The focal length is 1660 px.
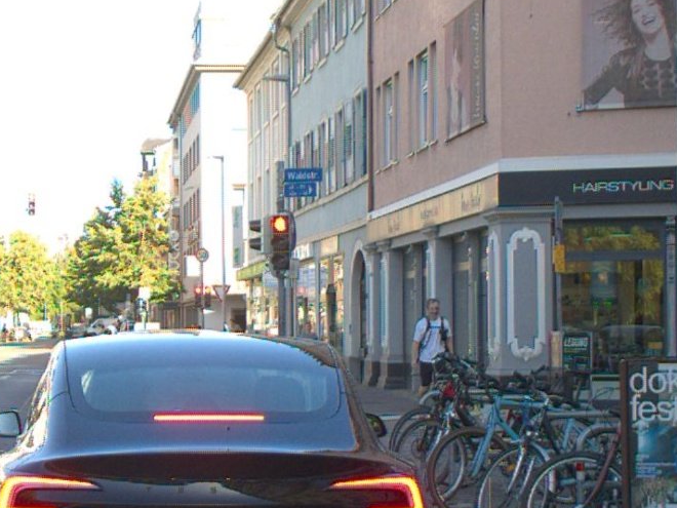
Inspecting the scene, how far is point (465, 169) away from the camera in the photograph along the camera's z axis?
101ft

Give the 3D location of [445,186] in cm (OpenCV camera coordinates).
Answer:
(201, -121, 3185)

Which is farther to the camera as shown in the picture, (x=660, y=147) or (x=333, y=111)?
(x=333, y=111)

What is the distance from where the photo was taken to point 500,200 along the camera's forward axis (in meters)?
27.9

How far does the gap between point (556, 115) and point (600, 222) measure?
1814 millimetres

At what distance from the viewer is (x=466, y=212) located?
30225 mm

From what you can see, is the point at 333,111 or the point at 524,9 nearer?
the point at 524,9

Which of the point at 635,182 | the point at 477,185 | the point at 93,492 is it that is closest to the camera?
the point at 93,492

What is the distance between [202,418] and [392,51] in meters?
32.3

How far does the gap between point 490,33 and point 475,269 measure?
14.0 feet

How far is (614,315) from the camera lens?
33.3m

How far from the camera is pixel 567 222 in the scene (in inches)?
1103

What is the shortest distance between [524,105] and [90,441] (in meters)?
22.7

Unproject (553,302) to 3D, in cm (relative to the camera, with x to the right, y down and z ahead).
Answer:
(352, 76, 2788)

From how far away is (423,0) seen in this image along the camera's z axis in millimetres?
34293

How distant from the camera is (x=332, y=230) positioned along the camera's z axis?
46358mm

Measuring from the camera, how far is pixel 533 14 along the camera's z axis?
2800 cm

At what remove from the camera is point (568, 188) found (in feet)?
90.8

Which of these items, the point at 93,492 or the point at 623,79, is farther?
the point at 623,79

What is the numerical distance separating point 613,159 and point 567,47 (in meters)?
1.91

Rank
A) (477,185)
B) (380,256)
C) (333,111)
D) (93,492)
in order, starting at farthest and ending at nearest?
1. (333,111)
2. (380,256)
3. (477,185)
4. (93,492)

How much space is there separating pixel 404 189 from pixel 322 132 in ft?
41.0

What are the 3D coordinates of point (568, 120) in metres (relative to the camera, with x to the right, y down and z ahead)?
(3.73, -2.07, 27.81)
